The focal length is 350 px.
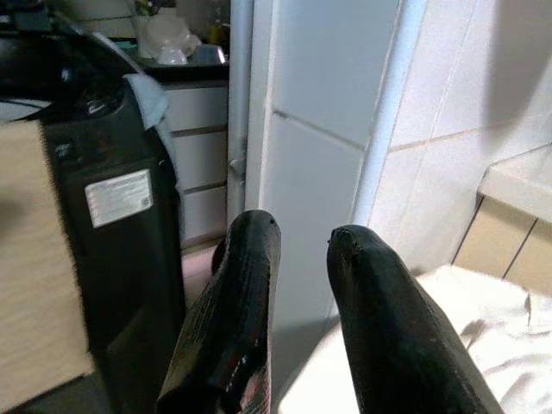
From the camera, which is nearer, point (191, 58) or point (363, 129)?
point (363, 129)

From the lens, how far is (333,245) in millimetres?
97

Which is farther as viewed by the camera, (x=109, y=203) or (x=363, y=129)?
(x=109, y=203)

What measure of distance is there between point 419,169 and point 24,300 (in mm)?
379

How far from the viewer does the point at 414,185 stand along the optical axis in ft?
0.996

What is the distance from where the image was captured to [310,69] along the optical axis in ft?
0.981

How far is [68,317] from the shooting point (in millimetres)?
362

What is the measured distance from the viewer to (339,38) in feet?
0.877

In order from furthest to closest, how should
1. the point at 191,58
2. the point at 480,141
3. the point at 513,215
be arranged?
the point at 191,58 → the point at 513,215 → the point at 480,141

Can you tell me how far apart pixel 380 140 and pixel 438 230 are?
182 millimetres

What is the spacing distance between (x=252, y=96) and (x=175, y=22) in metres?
0.868

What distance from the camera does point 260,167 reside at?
38.4 centimetres

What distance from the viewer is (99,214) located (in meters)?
0.354

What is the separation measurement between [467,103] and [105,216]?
0.355m

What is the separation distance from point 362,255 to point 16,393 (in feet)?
1.446

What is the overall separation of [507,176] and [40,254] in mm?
497

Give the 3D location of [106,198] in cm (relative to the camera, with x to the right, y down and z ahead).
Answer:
(-17.2, -0.4, 35.4)

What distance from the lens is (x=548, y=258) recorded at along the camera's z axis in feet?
1.274

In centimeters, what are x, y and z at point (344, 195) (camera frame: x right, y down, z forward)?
(6.0, -0.7, 30.7)

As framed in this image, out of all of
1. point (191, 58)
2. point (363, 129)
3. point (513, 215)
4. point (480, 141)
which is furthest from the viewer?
point (191, 58)

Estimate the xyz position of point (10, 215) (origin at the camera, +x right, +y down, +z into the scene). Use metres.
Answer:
(-0.227, 0.010, 0.297)

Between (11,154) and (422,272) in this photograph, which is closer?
(11,154)

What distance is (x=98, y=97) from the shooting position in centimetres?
35.4
